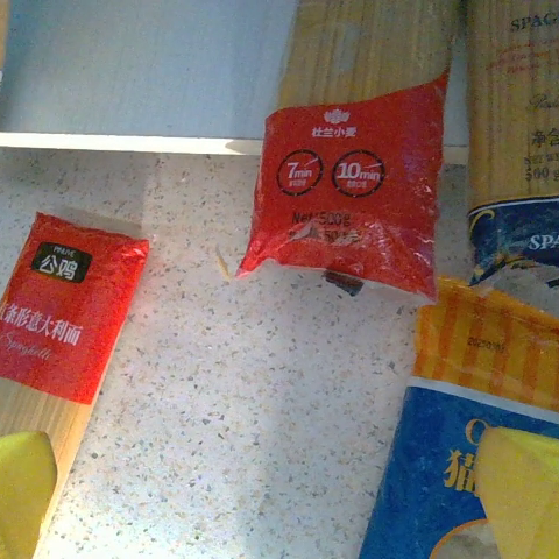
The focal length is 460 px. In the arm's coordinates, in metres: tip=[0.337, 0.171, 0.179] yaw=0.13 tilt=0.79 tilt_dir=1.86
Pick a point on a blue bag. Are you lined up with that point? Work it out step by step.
Blue bag: at (430, 467)
Where the gripper would land, going straight down: (313, 442)
Offset right in the image ≈ 0.054 m
Offset up in the image ≈ -0.011 m
Image right, in the arm's axes = (cos(yaw), sin(yaw)) = (cos(0.13), sin(0.13)) = (0.992, 0.130)
Image up, in the arm's axes = (-sin(yaw), cos(yaw)) = (-0.130, 0.992)
Move = offset right · image right + offset up · image up = 0.054 · (0.992, 0.130) + (-0.011) · (-0.130, 0.992) = (0.055, -0.004) m
Goal = tip + move = (0.337, 0.171) + (0.055, -0.004) = (0.392, 0.167) m
Distance to move = √(0.055² + (-0.004)²) = 0.055 m
Lined up (within 0.02 m)? 0.055 ≥ 0.02, so no
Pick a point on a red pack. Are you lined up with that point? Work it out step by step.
Red pack: at (58, 327)
Where the gripper would land, going straight down: (313, 442)
Offset right in the image ≈ -0.143 m
Offset up in the image ≈ 0.065 m
Image right, in the arm's axes = (cos(yaw), sin(yaw)) = (cos(0.13), sin(0.13)) = (0.992, 0.130)
Image up, in the arm's axes = (-sin(yaw), cos(yaw)) = (-0.130, 0.992)
Move = offset right · image right + offset up · image up = -0.143 · (0.992, 0.130) + 0.065 · (-0.130, 0.992) = (-0.150, 0.046) m
Goal = tip + move = (0.337, 0.171) + (-0.150, 0.046) = (0.187, 0.217) m
Distance to move = √((-0.150)² + 0.046²) = 0.157 m
Lined up (within 0.02 m)? 0.157 ≥ 0.02, so no
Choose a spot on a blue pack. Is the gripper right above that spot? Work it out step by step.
Blue pack: at (546, 153)
Where the gripper would land, going straight down: (313, 442)
Offset right in the image ≈ 0.103 m
Offset up in the image ≈ 0.107 m
Image right, in the arm's axes = (cos(yaw), sin(yaw)) = (cos(0.13), sin(0.13)) = (0.992, 0.130)
Image up, in the arm's axes = (-sin(yaw), cos(yaw)) = (-0.130, 0.992)
Move = offset right · image right + offset up · image up = 0.103 · (0.992, 0.130) + 0.107 · (-0.130, 0.992) = (0.088, 0.120) m
Goal = tip + move = (0.337, 0.171) + (0.088, 0.120) = (0.425, 0.291) m
Distance to move = √(0.088² + 0.120²) = 0.149 m
Lined up (within 0.02 m)? 0.149 ≥ 0.02, so no
